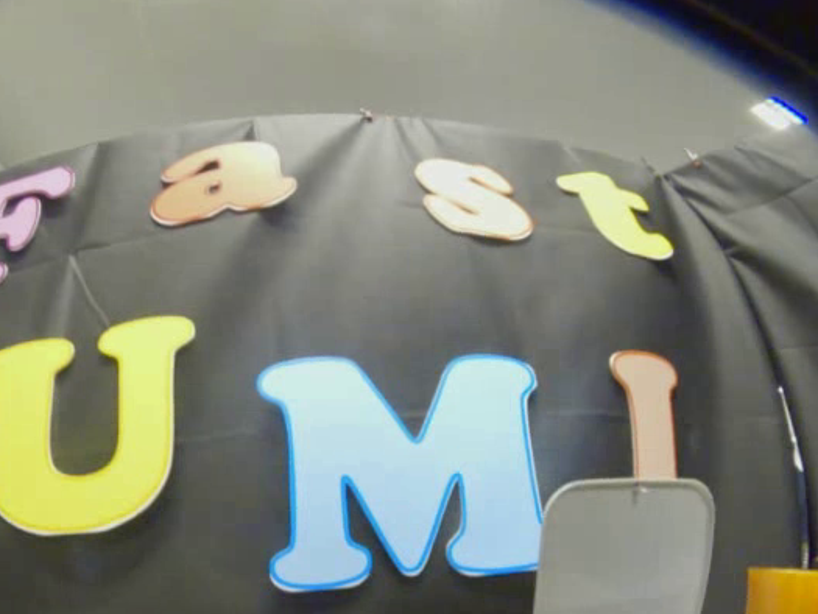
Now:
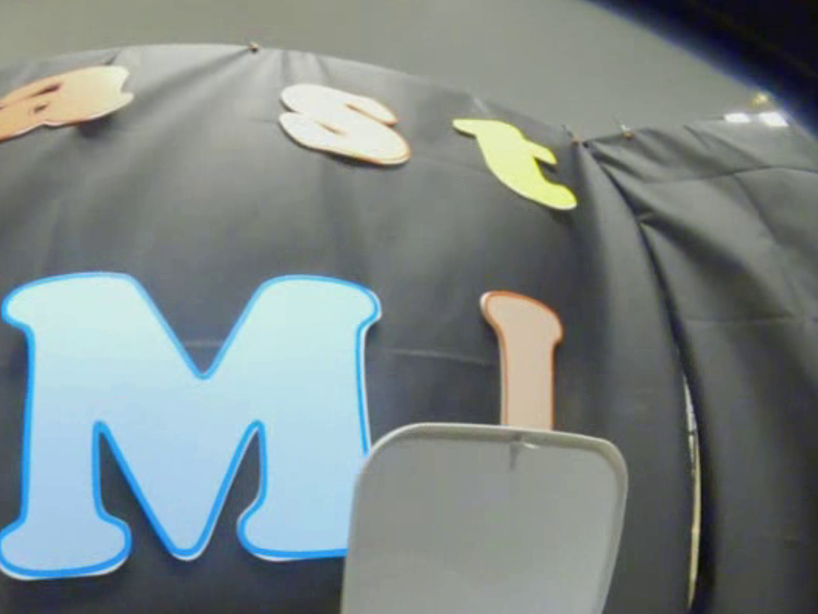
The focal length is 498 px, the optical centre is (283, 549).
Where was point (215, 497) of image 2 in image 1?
[430, 530]
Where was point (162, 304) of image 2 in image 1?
[378, 383]
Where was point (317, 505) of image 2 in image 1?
[502, 535]
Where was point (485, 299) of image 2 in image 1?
[613, 360]
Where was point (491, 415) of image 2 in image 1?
[627, 459]
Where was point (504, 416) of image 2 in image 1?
[636, 460]
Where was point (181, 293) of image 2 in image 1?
[388, 372]
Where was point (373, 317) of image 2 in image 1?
[531, 386]
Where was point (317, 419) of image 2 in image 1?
[498, 470]
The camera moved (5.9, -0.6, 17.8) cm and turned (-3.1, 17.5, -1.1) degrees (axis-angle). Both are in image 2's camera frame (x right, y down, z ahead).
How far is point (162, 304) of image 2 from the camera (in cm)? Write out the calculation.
Match in image 1: (378, 383)
Lens distortion: too large to triangulate
Estimated depth ≈ 42.4 cm
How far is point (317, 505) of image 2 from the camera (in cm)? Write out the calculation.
Match in image 1: (502, 535)
Lens distortion: too large to triangulate
Estimated depth ≈ 48.3 cm
